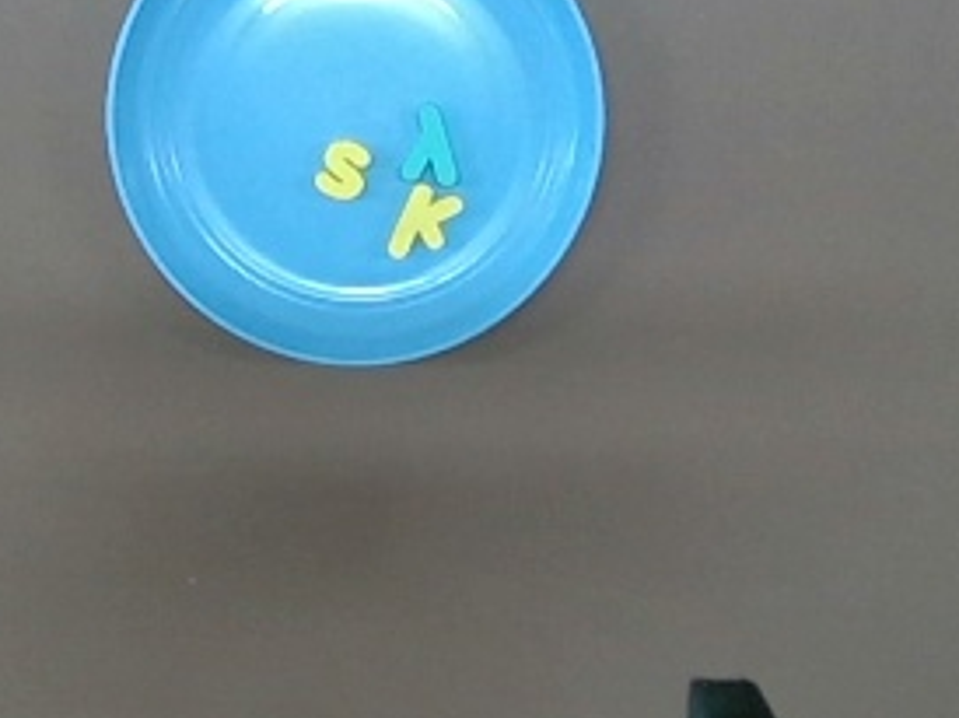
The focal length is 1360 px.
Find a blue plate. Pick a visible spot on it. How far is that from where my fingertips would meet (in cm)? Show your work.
Where the fingertips would meet: at (293, 711), depth ≈ 16.4 cm
Blue plate: at (355, 57), depth ≈ 55.3 cm
Forward = object depth − fingertip depth = 55.3 − 16.4 = 38.9 cm
Right of the fingertips ≈ 0.1 cm
Down from the fingertips ≈ -11.9 cm
Total distance = √(forward² + right² + down²) = √(38.9² + 0.1² + (-11.9)²) = 40.7 cm
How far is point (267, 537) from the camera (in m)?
0.586
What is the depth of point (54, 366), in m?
0.579
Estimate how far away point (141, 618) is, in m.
0.591
